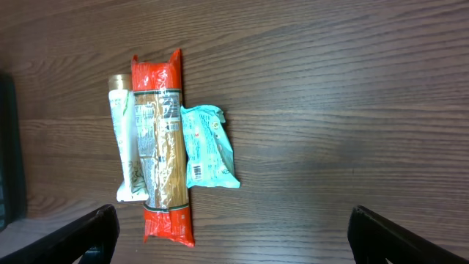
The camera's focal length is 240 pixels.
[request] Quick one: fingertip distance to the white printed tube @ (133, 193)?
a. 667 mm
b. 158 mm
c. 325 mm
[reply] c
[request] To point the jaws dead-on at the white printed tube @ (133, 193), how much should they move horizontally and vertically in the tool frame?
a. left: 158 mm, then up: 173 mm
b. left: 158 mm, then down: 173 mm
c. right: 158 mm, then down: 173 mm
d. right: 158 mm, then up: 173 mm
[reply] b
